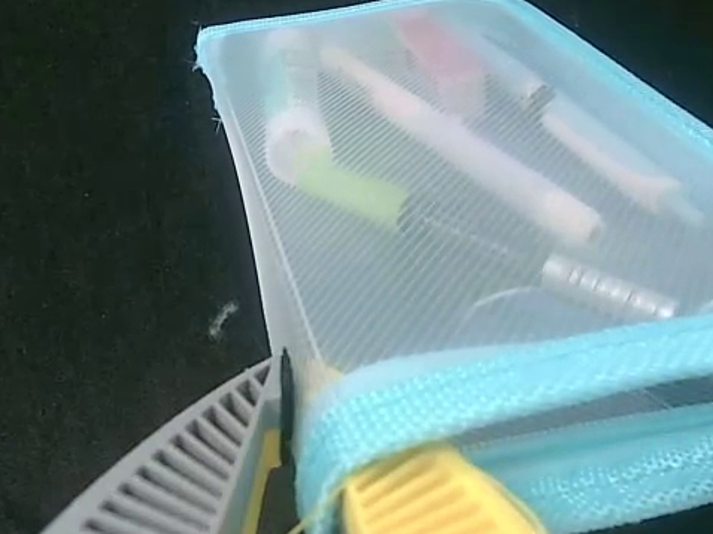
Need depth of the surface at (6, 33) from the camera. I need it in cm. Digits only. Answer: 28.3
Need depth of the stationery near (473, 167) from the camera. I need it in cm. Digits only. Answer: 22.3
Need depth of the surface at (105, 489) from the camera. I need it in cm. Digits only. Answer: 9.0
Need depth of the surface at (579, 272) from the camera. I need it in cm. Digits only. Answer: 18.6
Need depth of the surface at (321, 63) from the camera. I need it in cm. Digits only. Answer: 26.4
